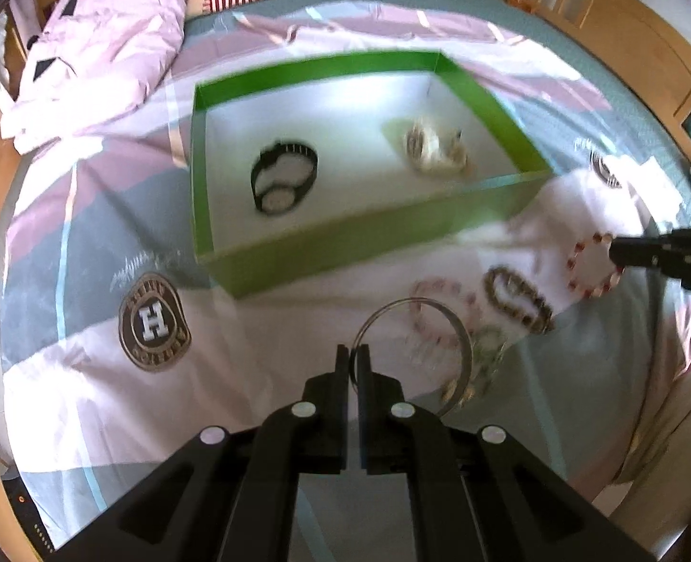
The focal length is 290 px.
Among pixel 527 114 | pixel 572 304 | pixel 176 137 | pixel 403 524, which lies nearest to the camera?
pixel 403 524

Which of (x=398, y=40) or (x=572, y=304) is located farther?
(x=398, y=40)

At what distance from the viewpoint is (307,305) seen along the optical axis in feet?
0.700

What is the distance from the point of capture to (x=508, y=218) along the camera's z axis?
248mm

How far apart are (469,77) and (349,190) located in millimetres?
185

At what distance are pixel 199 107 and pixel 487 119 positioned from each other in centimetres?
28.2

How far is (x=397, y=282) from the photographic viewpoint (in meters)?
0.223

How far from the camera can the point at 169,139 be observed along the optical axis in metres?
0.281

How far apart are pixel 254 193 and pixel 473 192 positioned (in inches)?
6.67

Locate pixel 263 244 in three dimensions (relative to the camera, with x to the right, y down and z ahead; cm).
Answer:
(-4.5, -2.0, 15.6)

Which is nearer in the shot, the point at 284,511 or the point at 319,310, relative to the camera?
the point at 284,511

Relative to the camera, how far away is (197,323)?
0.666ft

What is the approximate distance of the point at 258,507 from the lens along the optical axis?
0.044 meters

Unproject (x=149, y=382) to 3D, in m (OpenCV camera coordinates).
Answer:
(-0.156, 0.081, 0.185)

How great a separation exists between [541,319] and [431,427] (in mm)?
209

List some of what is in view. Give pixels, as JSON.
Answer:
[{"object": "bangle", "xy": [452, 329]}, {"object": "bedspread", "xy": [89, 394]}]

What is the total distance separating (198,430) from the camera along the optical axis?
0.575 feet

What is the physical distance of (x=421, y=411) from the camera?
0.076 meters
